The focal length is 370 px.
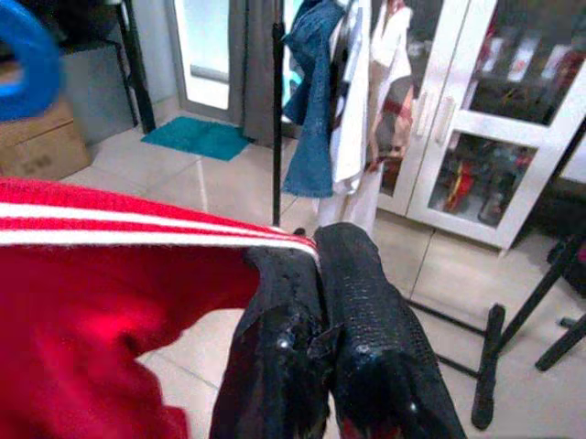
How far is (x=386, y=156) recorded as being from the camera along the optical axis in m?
0.650

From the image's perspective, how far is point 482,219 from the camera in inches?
48.29

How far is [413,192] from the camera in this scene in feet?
4.174

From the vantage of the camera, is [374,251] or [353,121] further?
[353,121]

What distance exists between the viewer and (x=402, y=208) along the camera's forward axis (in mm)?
1329

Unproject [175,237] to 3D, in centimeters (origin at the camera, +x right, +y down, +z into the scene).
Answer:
(-2.4, 0.5, 7.5)

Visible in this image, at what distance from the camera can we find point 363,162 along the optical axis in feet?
2.104

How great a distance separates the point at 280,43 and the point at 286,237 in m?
0.790

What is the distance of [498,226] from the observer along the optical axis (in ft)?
3.854

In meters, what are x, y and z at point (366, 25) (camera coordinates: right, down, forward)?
(0.111, -0.288, 0.576)

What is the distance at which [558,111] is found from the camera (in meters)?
0.956

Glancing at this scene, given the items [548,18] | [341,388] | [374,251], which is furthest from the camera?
[548,18]

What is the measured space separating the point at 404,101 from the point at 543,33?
646mm

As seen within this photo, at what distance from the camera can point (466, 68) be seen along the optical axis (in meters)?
1.006

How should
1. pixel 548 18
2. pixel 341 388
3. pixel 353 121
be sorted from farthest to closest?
pixel 548 18, pixel 353 121, pixel 341 388

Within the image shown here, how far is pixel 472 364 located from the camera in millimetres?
942

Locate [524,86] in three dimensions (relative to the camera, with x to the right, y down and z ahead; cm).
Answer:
(62.7, -33.9, 101.3)

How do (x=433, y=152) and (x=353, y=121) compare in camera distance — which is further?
(x=433, y=152)

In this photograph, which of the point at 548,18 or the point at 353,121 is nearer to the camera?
the point at 353,121

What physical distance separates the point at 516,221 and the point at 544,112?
1.074 feet

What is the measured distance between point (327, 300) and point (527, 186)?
1.210 m

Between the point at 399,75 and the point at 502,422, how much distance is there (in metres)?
0.810
